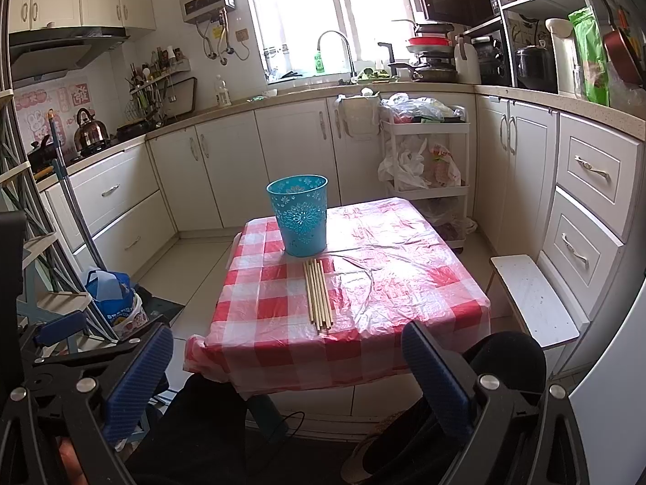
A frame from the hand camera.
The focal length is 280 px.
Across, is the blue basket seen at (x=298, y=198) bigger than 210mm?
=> no
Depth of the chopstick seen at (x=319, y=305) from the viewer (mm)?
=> I'd estimate 493mm.
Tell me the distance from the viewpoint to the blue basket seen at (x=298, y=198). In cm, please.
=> Around 56.4cm.
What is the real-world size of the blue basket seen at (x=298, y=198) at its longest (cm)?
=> About 19.7cm.
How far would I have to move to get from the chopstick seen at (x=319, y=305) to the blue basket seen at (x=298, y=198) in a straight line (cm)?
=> Somewhere around 21.8cm.
